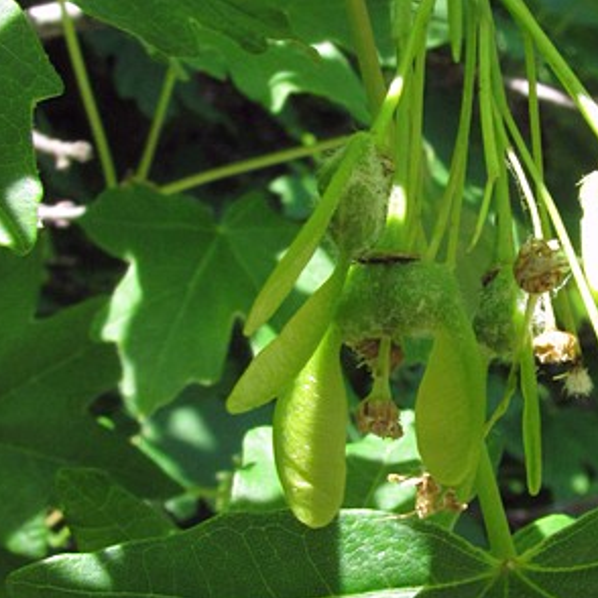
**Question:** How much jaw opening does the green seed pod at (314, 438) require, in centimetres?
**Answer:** Probably around 0.7 centimetres.

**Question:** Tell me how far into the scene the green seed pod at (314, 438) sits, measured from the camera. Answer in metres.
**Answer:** Roughly 0.239 metres.

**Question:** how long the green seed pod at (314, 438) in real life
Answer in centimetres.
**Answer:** 2.0 centimetres end to end.

